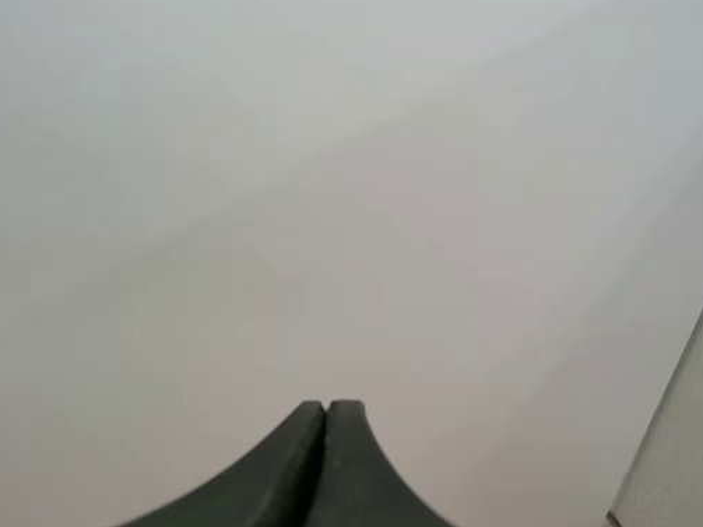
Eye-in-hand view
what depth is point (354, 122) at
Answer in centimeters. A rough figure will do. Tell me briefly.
The estimated depth of point (354, 122) from the camera is 35cm.
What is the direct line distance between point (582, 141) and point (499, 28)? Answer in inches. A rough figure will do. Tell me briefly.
The estimated distance from point (499, 28) to point (582, 141) is 4in.
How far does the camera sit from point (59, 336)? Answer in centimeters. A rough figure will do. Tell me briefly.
Measured from the camera, point (59, 336) is 38cm away.
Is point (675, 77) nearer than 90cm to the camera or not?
yes
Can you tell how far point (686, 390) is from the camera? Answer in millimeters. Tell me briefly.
Point (686, 390) is at a depth of 462mm.
